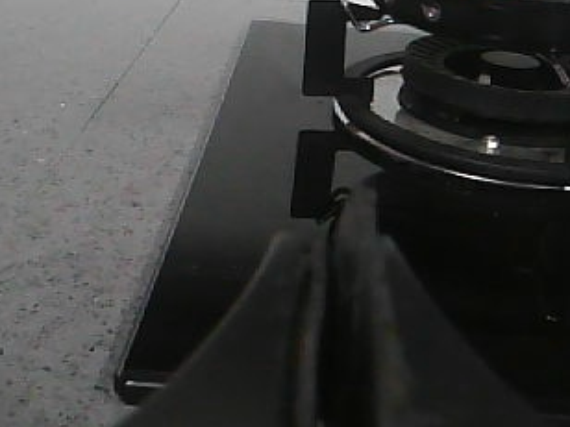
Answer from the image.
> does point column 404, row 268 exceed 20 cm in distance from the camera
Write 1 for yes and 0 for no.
0
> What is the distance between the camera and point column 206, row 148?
Its depth is about 42.1 cm.
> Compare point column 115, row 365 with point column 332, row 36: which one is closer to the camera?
Point column 115, row 365 is nearer the lens.
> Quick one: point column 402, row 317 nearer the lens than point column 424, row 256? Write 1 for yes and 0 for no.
1
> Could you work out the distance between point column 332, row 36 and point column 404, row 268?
Looks like 34.2 cm.
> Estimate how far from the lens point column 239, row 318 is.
Close to 9.4 cm.
